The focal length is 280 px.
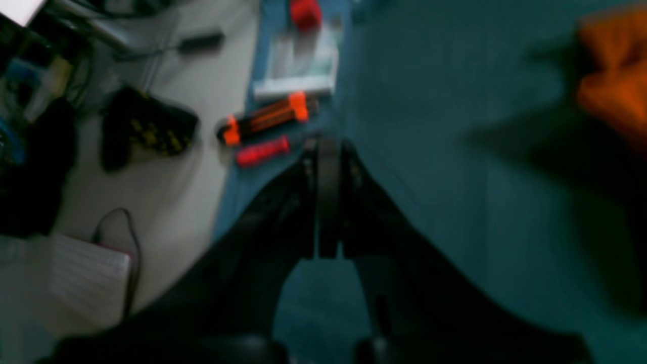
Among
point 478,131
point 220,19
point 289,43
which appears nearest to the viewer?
point 478,131

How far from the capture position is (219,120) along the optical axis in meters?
0.421

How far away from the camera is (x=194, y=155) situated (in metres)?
0.432

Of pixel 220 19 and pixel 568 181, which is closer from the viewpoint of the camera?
pixel 568 181

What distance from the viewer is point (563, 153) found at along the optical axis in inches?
8.07

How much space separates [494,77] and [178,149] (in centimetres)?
43.9

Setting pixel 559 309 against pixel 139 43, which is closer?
pixel 559 309

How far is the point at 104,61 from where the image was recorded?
76.0 centimetres

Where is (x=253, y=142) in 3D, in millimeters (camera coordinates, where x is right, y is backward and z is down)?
(-100, -363, -55)

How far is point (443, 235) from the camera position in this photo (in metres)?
0.231

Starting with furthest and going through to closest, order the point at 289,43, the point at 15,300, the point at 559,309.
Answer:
the point at 15,300 > the point at 289,43 > the point at 559,309

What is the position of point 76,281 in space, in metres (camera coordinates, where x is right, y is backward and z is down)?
(-0.461, -0.494, 0.177)

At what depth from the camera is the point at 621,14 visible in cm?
19.6

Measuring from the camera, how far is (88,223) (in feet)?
1.840

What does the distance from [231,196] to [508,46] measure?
1.129 ft

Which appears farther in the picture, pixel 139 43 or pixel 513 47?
pixel 139 43

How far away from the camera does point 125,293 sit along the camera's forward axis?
0.410 m

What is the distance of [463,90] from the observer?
10.01 inches

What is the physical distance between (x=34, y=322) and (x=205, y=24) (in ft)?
2.291

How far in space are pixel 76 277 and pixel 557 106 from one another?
2.438 feet

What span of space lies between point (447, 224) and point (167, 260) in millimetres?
385

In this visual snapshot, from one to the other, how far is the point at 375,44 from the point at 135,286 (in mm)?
490

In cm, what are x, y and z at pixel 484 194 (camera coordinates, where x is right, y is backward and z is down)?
(12.7, -22.4, 0.8)
